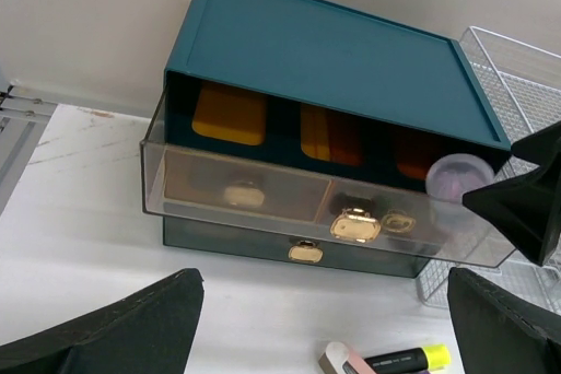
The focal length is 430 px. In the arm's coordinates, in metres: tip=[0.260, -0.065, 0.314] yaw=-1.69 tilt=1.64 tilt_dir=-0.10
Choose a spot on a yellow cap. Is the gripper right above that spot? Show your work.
Yellow cap: at (439, 358)
Where the gripper would land: below the image
Gap right in the image ≈ 0.219 m
Gap up in the image ≈ 0.142 m
Image right, in the arm's axes = (cos(yaw), sin(yaw)) = (cos(-1.69), sin(-1.69)) = (-0.119, -0.993)
Image up, in the arm's axes = (-sin(yaw), cos(yaw)) = (0.993, -0.119)
Move = gap right * image right + gap up * image up = 0.219 * (-0.119, -0.993) + 0.142 * (0.993, -0.119) = (0.115, -0.234) m
Goal = tip + move = (0.260, -0.065) + (0.115, -0.234) = (0.375, -0.299) m
Length of the move = sqrt(0.115^2 + (-0.234)^2) = 0.261 m
Lined up (within 0.02 m)? 0.261 >= 0.02, so no
